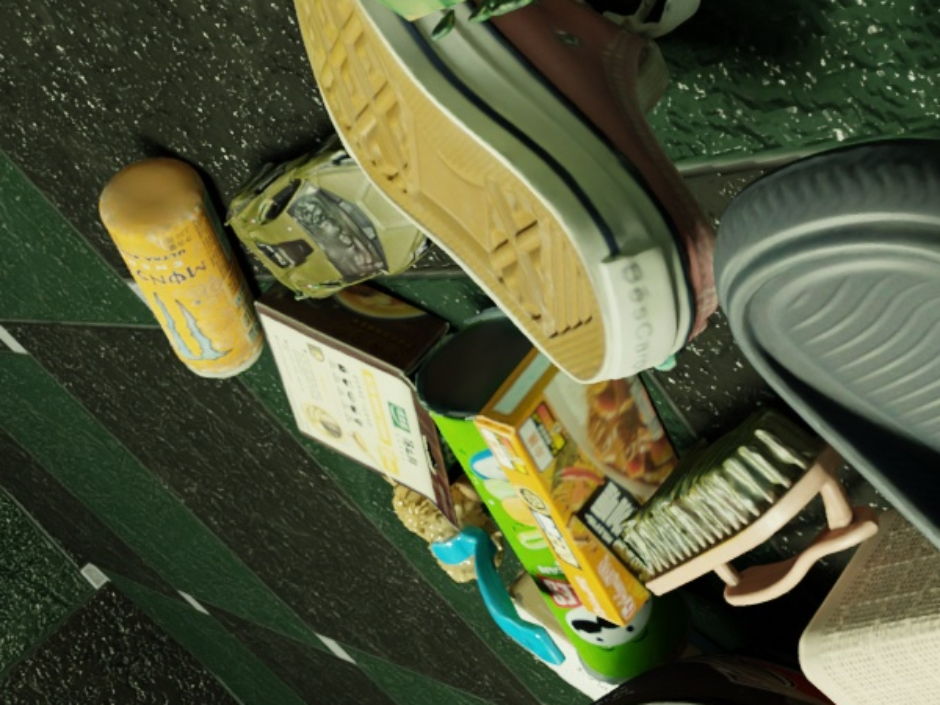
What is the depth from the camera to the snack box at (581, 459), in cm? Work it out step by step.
Edges: (517, 367), (653, 594)
Actual span across the line of sight ≈ 12.4 cm
Span in pixels = sqrt((653 - 517)^2 + (594 - 367)^2) = 265 px
Focal length ≈ 1440 px
Depth = focal length * actual span / span in pixels = 1440 * 12.4 / 265 = 67.4 cm
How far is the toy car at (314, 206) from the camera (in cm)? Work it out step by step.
Edges: (267, 167), (369, 280)
Actual span across the line of sight ≈ 7.3 cm
Span in pixels = sqrt((369 - 267)^2 + (280 - 167)^2) = 152 px
Depth = focal length * actual span / span in pixels = 1440 * 7.3 / 152 = 69.2 cm
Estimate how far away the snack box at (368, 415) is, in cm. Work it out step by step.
Edges: (265, 293), (453, 517)
Actual span across the line of sight ≈ 16.1 cm
Span in pixels = sqrt((453 - 265)^2 + (517 - 293)^2) = 292 px
Depth = focal length * actual span / span in pixels = 1440 * 16.1 / 292 = 79.4 cm
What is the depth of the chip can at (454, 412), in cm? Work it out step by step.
Edges: (451, 333), (647, 669)
Actual span across the line of sight ≈ 20.2 cm
Span in pixels = sqrt((647 - 451)^2 + (669 - 333)^2) = 389 px
Depth = focal length * actual span / span in pixels = 1440 * 20.2 / 389 = 74.8 cm
